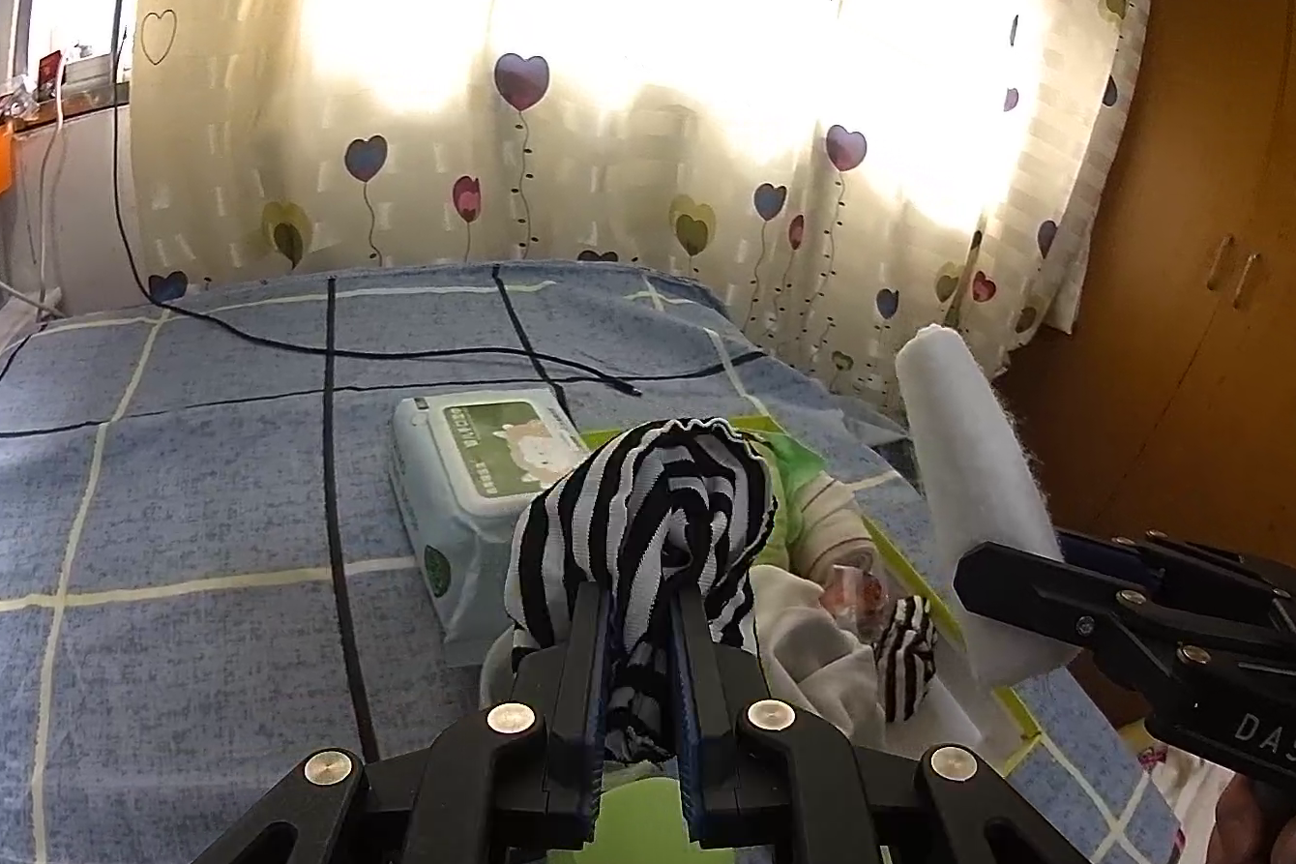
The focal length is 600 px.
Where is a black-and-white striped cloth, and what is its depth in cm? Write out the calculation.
Location: (670, 505)
Endpoints: (536, 497), (744, 643)
Size in pixels = √((744 - 536)² + (643 - 497)²) = 254 px
Real size ≈ 5.7 cm
Distance = focal length · real size / size in pixels = 600 · 5.7 / 254 = 13.5 cm
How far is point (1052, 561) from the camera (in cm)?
11.8
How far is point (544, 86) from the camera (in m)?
0.532
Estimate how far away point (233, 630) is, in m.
0.224
